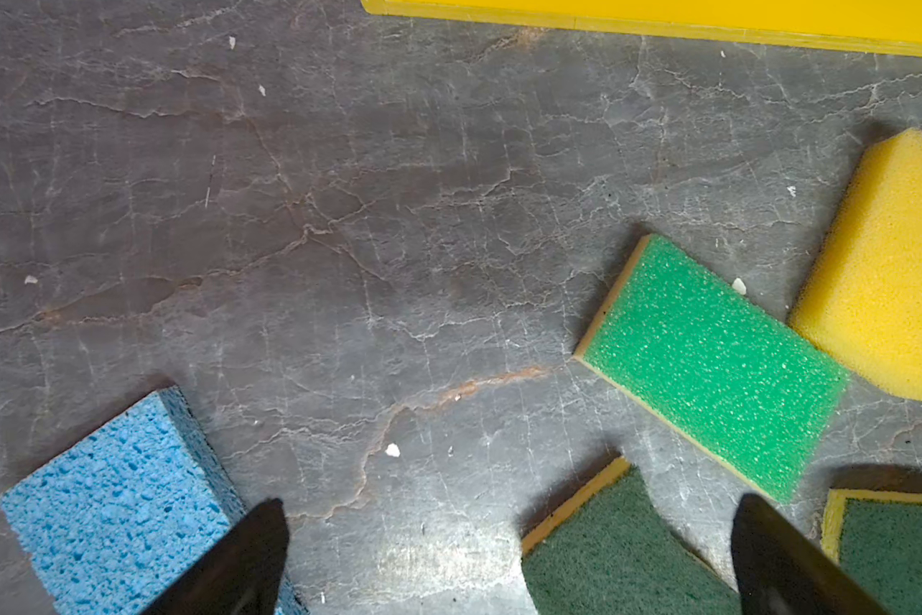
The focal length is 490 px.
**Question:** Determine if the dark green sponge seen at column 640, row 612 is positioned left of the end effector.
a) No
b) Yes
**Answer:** a) No

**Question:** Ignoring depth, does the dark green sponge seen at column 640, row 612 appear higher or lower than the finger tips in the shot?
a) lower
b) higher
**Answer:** a) lower

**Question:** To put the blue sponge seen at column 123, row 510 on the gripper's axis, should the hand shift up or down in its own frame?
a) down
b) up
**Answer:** a) down

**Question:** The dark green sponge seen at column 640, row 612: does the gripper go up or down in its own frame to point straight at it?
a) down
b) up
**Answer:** a) down

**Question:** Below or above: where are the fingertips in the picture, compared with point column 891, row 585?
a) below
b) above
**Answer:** b) above

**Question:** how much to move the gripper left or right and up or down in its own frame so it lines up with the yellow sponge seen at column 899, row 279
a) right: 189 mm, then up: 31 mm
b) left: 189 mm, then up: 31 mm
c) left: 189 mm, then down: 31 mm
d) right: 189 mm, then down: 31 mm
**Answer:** d) right: 189 mm, then down: 31 mm

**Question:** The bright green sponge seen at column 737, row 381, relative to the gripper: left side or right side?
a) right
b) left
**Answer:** a) right

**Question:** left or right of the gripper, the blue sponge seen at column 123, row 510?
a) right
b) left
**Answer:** b) left

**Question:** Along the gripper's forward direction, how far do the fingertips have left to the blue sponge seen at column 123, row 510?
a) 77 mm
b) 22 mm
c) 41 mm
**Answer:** a) 77 mm

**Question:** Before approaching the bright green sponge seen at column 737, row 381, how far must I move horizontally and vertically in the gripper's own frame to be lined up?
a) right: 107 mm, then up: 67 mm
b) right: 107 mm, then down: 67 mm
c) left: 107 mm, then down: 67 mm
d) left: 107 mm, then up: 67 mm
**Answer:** b) right: 107 mm, then down: 67 mm

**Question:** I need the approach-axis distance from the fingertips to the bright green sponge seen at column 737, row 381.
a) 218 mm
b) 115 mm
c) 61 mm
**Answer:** b) 115 mm

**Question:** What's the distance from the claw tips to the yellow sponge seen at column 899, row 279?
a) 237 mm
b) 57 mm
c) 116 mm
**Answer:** a) 237 mm

